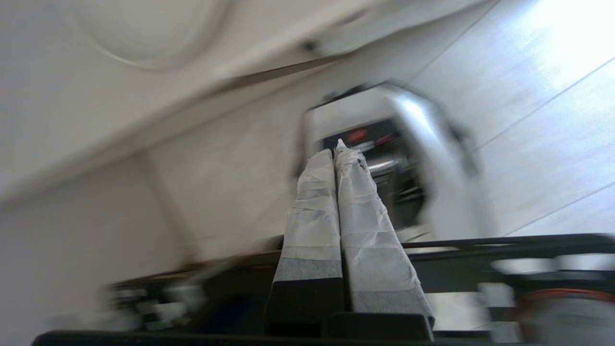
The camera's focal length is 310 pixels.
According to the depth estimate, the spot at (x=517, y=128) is 39.1 inches from the camera.
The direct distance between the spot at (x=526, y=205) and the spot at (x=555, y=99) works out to 14.5 inches.
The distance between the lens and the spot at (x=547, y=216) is 41.9 inches.
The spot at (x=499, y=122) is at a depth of 39.7 inches.
